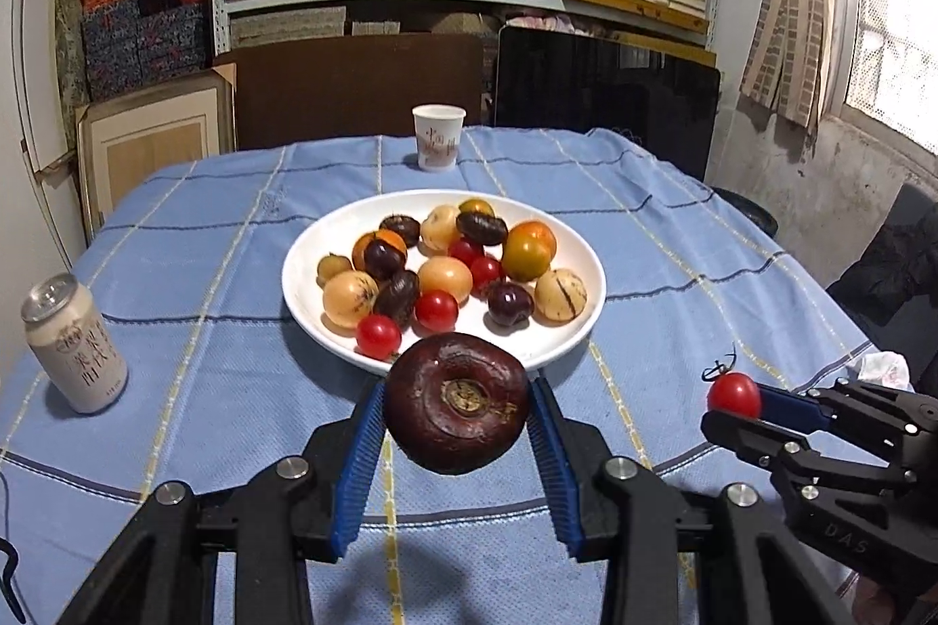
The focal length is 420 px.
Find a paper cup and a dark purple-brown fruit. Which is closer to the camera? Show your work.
Paper cup: pixel (436, 120), depth ~ 51.6 cm
Dark purple-brown fruit: pixel (455, 407), depth ~ 10.9 cm
Depths: 10.9 < 51.6
Closer to the camera: dark purple-brown fruit
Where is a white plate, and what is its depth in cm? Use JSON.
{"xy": [534, 334], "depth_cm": 30.3}
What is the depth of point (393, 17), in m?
1.20
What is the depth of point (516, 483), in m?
0.22
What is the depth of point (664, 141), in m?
1.45
